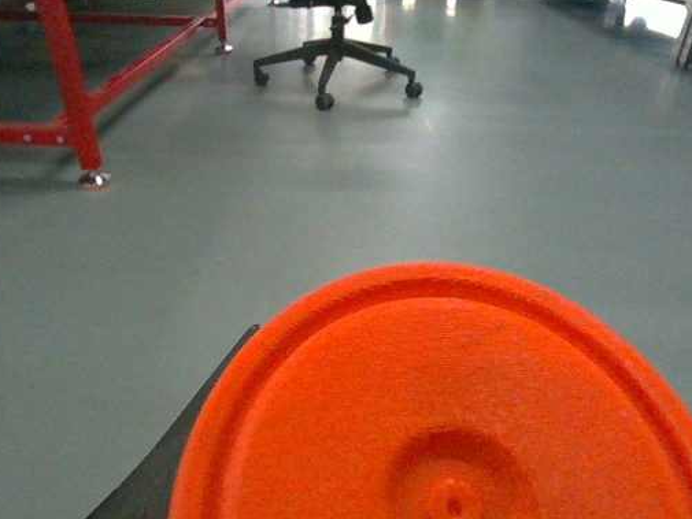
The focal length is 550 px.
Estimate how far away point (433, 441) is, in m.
0.078
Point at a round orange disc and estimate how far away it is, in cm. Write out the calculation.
Position in the image: (419, 401)
Opposite edges: (206, 402), (680, 402)
Size in pixels = 680 - 206 = 474 px
Physical size: about 6.5 cm
Distance from the camera = focal length * physical size / size in pixels = 550 * 6.5 / 474 = 7.5 cm
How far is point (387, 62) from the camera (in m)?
2.071
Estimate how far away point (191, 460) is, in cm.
7.8
